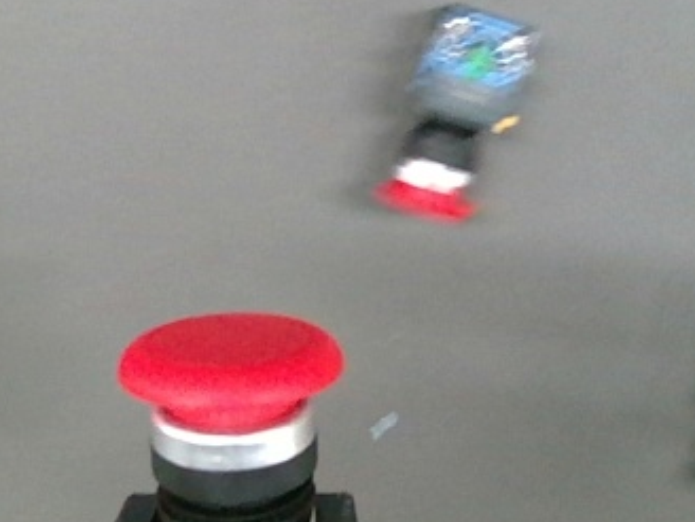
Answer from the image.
Q1. Point to a red-capped button.
A1. (232, 383)

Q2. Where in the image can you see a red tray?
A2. I can't spot any red tray.

